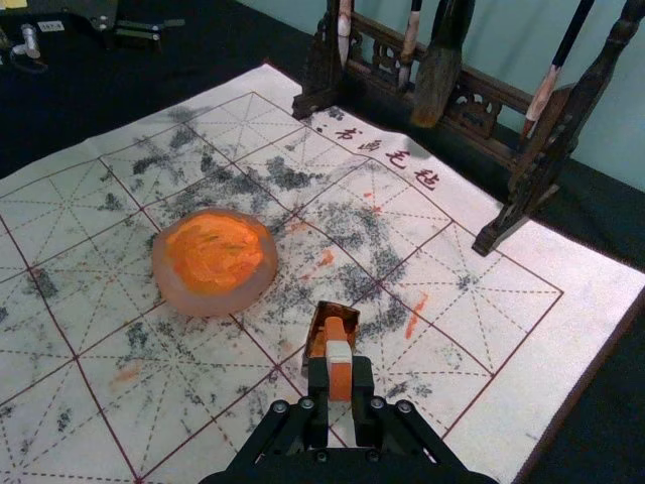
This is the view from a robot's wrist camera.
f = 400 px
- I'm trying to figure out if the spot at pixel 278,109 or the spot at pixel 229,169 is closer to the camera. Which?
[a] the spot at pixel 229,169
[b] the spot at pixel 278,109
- a
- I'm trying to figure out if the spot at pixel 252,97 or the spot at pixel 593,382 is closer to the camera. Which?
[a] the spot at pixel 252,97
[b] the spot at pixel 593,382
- b
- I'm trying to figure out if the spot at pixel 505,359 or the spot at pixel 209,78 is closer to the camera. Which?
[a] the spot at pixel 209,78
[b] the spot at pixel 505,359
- b
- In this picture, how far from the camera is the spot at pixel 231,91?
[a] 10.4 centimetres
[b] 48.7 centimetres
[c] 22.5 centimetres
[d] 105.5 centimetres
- b
